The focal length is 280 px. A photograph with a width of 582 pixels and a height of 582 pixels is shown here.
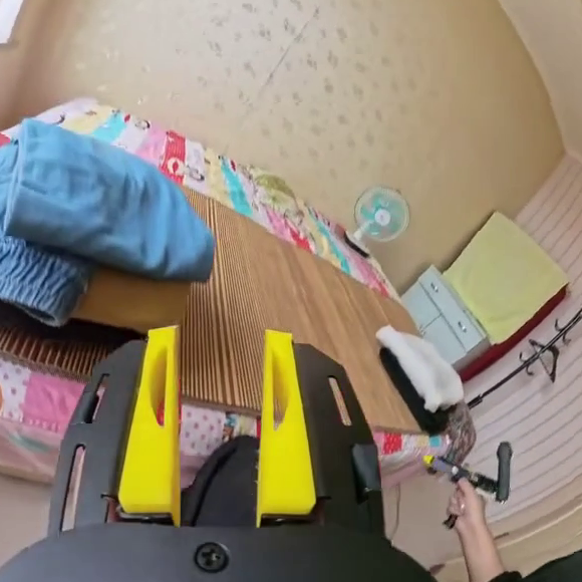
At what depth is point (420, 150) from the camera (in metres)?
2.264

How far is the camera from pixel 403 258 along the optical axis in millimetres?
3007

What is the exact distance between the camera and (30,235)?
22.0cm

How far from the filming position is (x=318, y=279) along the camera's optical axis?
1354mm

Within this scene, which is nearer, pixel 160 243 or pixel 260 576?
pixel 260 576

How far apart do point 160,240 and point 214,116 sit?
5.831 feet

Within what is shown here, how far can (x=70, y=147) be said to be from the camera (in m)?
0.330

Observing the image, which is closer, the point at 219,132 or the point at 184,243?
the point at 184,243

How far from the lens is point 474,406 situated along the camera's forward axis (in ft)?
8.416

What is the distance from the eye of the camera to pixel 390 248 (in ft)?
9.398

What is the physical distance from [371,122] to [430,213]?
1127 millimetres

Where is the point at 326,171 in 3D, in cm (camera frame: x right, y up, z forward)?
(31.1, 95.5, 221.1)

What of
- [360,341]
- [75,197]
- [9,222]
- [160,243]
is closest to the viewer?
[9,222]

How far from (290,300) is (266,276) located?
12.5cm

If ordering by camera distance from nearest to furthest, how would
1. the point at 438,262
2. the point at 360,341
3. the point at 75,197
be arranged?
the point at 75,197 → the point at 360,341 → the point at 438,262

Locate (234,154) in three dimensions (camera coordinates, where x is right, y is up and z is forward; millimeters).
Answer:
(-367, 1008, 1937)

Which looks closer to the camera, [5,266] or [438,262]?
[5,266]

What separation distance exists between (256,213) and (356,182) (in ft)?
4.094

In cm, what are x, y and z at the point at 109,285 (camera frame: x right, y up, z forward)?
(-24.2, 1.5, 33.2)

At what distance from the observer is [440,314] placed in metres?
2.860

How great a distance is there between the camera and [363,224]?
2.308 m

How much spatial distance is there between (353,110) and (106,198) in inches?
85.13

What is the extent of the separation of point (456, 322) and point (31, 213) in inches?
125.60
